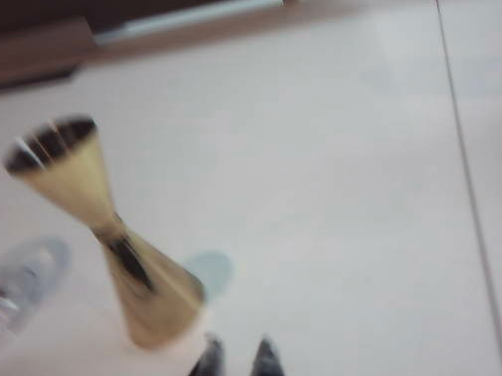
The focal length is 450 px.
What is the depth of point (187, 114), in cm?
48.8
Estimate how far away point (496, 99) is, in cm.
35.5
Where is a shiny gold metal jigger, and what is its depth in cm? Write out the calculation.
Location: (169, 285)
Endpoints: (38, 129), (185, 329)
Apparent size = √((185 - 38)² + (329 - 129)²) = 248 px
Real size ≈ 13.7 cm
Distance from the camera = focal length · real size / apparent size = 450 · 13.7 / 248 = 24.9 cm
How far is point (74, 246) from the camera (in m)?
0.363
